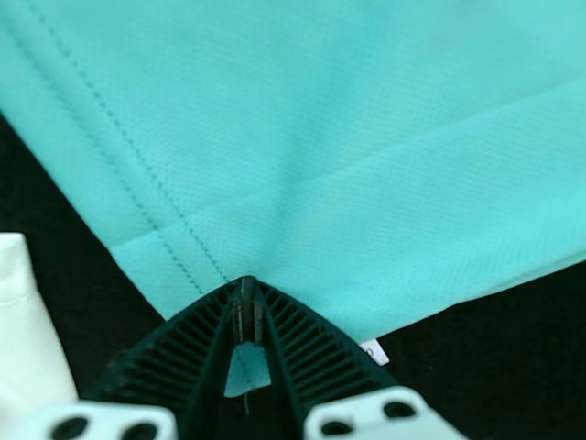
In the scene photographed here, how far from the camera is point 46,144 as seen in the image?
12.1 cm

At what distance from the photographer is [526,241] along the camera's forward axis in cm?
12.9

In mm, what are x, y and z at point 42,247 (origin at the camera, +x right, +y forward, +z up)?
(-77, 134, -11)

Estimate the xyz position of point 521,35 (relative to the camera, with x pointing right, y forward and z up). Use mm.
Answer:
(67, 117, 50)

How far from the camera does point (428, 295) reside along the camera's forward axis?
13.3 cm

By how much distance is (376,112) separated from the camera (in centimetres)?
12.1

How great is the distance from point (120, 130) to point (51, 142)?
0.068 feet

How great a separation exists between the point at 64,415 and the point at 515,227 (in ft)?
0.417

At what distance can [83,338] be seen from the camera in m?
0.145

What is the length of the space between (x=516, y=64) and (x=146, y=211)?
115 mm

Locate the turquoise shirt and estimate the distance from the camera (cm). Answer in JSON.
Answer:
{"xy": [302, 148], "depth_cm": 12.3}

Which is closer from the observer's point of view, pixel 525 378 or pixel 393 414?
pixel 393 414

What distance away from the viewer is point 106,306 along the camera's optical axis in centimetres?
14.1

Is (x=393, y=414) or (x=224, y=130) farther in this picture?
(x=224, y=130)

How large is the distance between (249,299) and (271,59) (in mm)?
68

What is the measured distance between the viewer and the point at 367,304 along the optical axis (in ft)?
0.436

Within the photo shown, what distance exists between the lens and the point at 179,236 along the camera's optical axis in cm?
12.6
